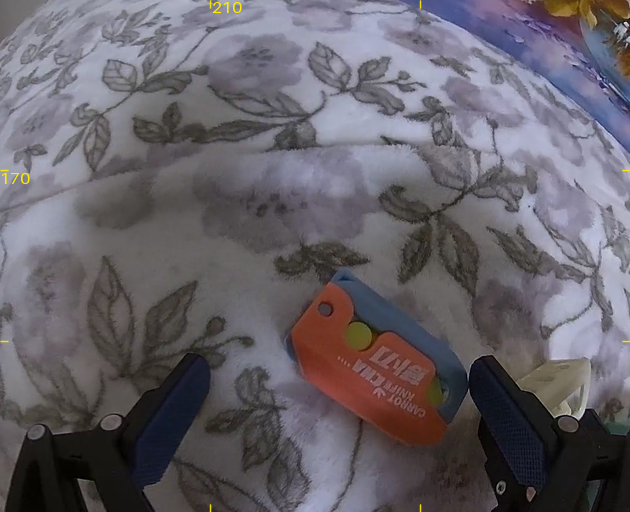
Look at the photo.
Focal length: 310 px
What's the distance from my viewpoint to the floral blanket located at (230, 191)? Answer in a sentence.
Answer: The camera sees the floral blanket located at (230, 191) at a depth of 0.131 m.
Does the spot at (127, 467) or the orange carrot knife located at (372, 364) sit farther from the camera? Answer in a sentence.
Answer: Of the spot at (127, 467) and the orange carrot knife located at (372, 364), the one sitting further away is the orange carrot knife located at (372, 364).
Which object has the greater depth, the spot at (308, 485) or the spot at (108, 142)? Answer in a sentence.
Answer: Measured from the camera, the farther of the spot at (308, 485) and the spot at (108, 142) is the spot at (108, 142).
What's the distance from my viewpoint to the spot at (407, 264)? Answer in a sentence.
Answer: The picture puts the spot at (407, 264) at a depth of 0.132 m.
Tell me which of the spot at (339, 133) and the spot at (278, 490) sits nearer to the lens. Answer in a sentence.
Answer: Between the spot at (339, 133) and the spot at (278, 490), the lens is nearest to the spot at (278, 490).
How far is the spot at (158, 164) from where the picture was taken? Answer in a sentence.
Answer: The spot at (158, 164) is at a depth of 0.138 m.
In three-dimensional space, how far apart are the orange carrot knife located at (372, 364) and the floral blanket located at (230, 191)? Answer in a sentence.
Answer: Measured in 3D, the distance from the orange carrot knife located at (372, 364) to the floral blanket located at (230, 191) is 0.091 m.
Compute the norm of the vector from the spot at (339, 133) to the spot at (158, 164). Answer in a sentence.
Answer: As the crow flies, the spot at (339, 133) to the spot at (158, 164) is 0.093 m.
